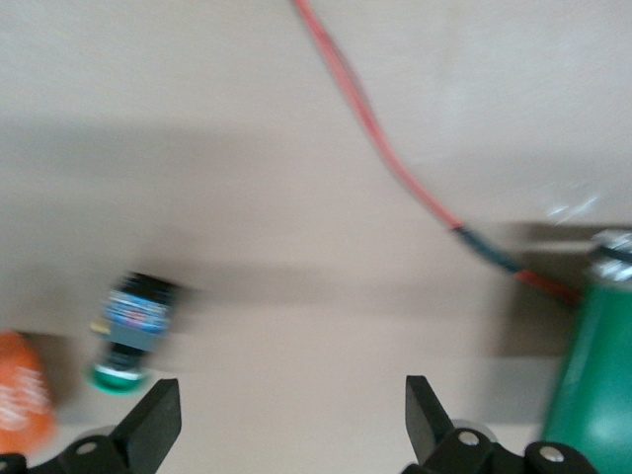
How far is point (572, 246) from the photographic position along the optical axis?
28.2 cm

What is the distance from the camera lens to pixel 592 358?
237mm

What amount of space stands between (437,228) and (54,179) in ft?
0.841

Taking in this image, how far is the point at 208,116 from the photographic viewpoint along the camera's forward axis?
236 mm

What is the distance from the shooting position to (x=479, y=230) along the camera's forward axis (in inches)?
10.74

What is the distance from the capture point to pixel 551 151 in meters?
0.257

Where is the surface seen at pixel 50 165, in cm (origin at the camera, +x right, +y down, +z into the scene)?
(-16.9, -4.8, 23.9)

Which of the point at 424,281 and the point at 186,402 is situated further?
the point at 186,402

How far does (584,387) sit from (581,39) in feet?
0.717

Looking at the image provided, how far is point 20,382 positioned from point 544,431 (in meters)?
0.364

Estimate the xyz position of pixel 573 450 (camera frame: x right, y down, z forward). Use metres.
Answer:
(0.064, 0.053, 0.096)

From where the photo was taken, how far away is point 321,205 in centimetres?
26.0

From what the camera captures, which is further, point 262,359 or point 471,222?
point 262,359

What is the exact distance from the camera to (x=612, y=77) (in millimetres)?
243

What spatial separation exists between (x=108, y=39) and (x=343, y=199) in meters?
0.168

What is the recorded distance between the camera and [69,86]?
0.225 metres

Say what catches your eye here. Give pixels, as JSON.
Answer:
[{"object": "red wire", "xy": [395, 164]}]

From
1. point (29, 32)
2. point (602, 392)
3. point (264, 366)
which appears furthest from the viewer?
point (264, 366)
